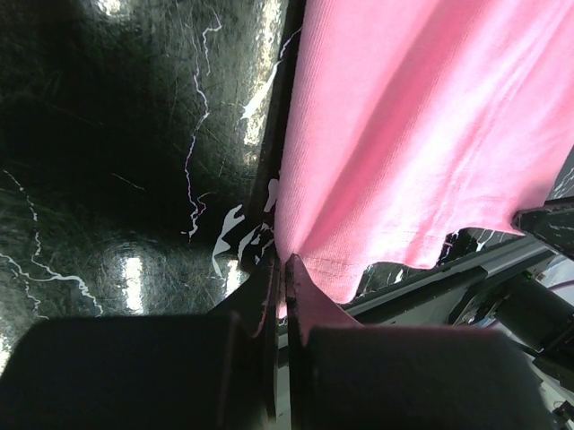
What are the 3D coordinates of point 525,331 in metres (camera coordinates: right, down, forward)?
(0.253, 0.120, 0.369)

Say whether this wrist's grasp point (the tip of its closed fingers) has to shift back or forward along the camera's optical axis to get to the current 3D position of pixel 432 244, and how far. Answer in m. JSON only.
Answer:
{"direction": "forward", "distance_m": 0.036}

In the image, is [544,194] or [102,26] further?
[544,194]

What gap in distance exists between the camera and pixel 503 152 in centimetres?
19.3

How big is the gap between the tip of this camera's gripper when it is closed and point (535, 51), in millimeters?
149

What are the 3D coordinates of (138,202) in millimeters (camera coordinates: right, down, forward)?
(-45, -5, 104)

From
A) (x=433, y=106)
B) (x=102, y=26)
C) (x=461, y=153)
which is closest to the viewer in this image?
(x=102, y=26)

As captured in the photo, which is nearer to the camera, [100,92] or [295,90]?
[100,92]

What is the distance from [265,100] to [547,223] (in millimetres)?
200

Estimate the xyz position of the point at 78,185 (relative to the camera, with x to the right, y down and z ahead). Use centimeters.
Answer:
(-5.6, -0.9, 9.2)

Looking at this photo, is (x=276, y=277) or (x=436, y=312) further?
(x=436, y=312)

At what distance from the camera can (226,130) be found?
106 millimetres

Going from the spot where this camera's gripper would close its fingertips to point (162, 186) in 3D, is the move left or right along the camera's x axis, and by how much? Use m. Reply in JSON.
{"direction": "left", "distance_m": 0.036}

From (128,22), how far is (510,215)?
0.788 feet

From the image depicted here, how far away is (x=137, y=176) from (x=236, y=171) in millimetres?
31

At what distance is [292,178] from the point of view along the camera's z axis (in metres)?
0.125

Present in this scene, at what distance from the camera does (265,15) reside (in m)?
0.093

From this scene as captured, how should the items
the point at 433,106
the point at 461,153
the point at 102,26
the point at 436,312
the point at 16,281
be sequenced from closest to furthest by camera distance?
the point at 102,26 → the point at 16,281 → the point at 433,106 → the point at 461,153 → the point at 436,312

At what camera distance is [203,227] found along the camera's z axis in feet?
0.403

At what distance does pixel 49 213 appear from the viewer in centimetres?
9.2

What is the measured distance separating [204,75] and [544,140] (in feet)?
0.663

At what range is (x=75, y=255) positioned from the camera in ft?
0.337

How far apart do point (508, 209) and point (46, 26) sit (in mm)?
249

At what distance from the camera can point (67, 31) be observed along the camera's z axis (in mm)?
73

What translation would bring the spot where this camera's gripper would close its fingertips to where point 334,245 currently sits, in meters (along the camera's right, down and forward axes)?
(0.022, -0.008, 0.005)

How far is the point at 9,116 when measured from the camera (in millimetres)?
75

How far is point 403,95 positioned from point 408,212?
0.209ft
